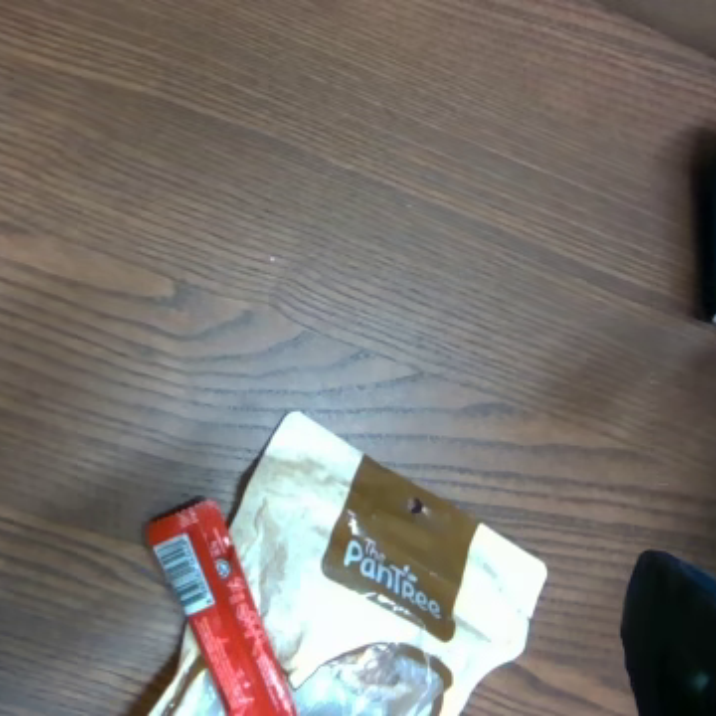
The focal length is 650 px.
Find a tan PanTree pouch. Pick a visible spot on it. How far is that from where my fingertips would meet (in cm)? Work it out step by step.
Where the fingertips would meet: at (265, 588), depth ≈ 9.5 cm
Tan PanTree pouch: at (394, 587), depth ≈ 28.8 cm
Ahead = object depth - fingertip depth = 28.8 - 9.5 = 19.3 cm
Right of the fingertips ≈ 5.6 cm
Down from the fingertips ≈ 6.8 cm
Distance = sqrt(ahead^2 + right^2 + down^2) = sqrt(19.3^2 + 5.6^2 + 6.8^2) = 21.2 cm
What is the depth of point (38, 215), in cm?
30.1
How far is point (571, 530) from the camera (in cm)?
33.6
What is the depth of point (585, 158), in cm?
36.7
